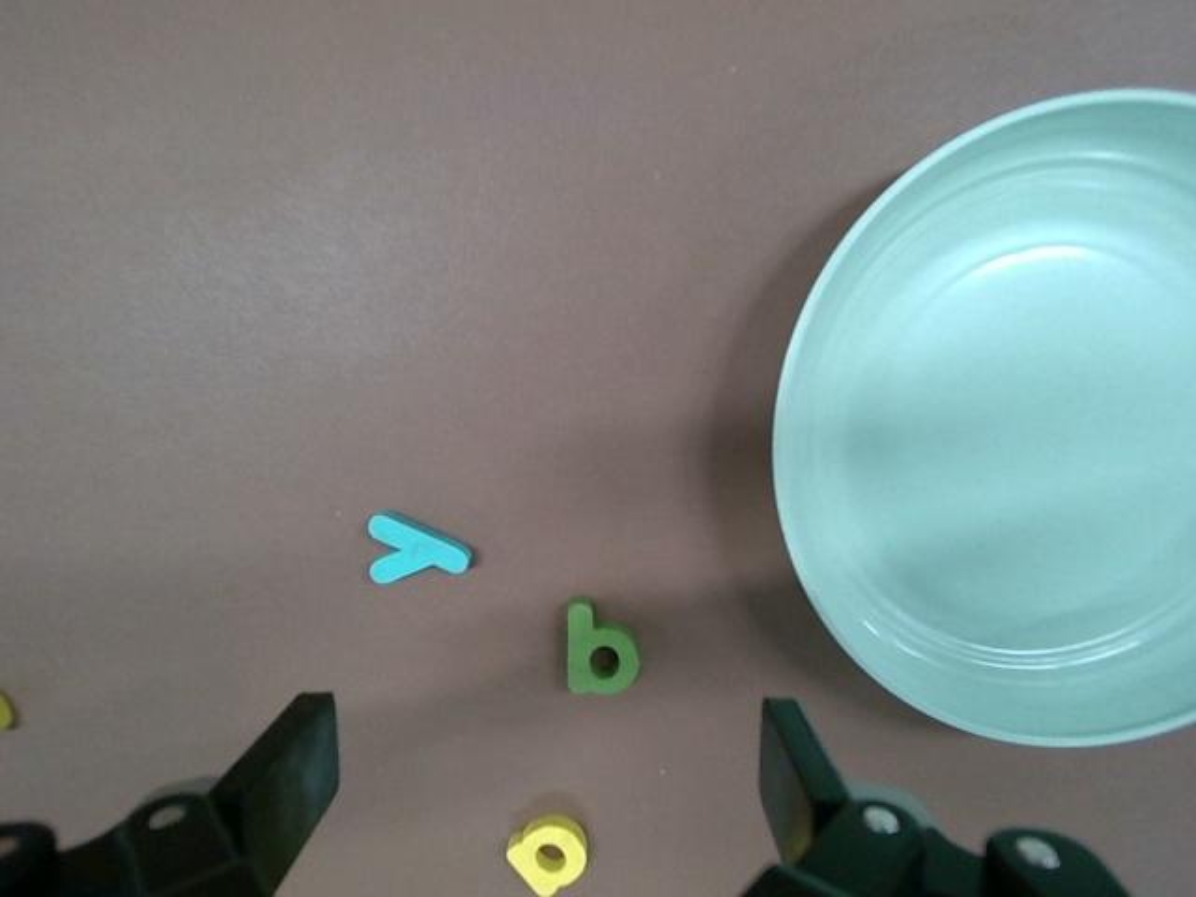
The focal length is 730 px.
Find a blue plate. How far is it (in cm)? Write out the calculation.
Position in the image: (985, 434)
Edge pixels: (984, 126), (984, 733)
Span in the image = 733 − 126 = 607 px
True span ≈ 18.5 cm
Distance = focal length × true span ÷ span in the image = 730 × 18.5 ÷ 607 = 22.2 cm
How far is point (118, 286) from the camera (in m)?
0.235
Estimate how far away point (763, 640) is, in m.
0.252
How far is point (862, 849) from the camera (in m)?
0.098
